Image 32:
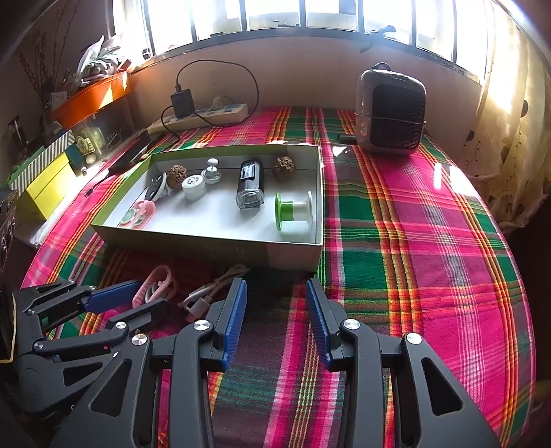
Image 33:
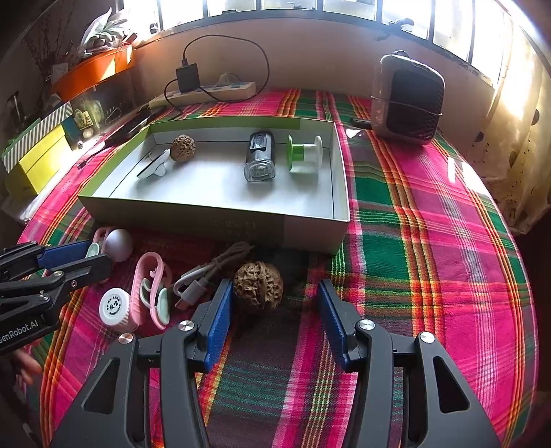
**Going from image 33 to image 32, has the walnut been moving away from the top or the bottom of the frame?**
the bottom

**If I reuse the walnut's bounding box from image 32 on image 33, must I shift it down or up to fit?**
down

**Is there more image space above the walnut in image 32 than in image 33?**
no

